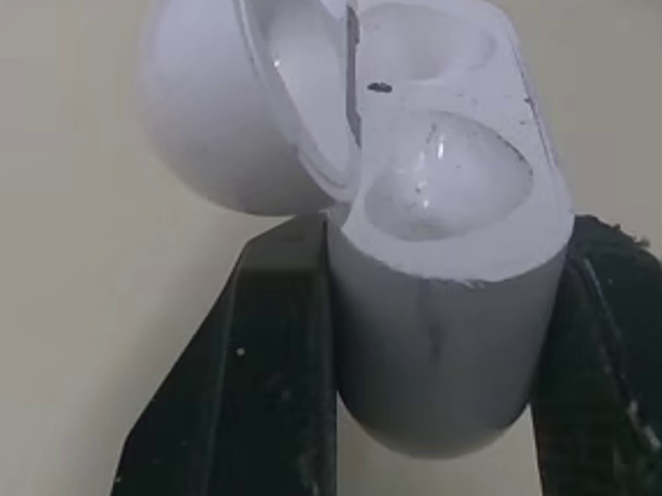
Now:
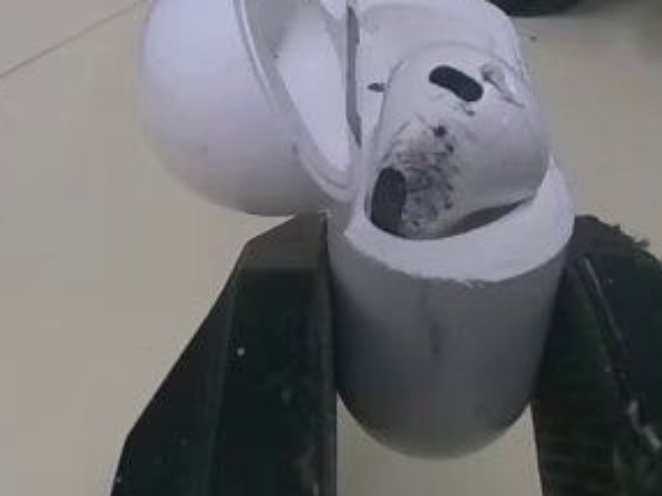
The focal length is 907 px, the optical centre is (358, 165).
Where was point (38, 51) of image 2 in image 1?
out of view
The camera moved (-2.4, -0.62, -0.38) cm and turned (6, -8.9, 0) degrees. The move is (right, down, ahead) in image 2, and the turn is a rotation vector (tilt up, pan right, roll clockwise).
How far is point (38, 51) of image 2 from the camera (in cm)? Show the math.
Same point in image 1: out of view, so can't triangulate
Depth by eye ≈ 29.9 cm
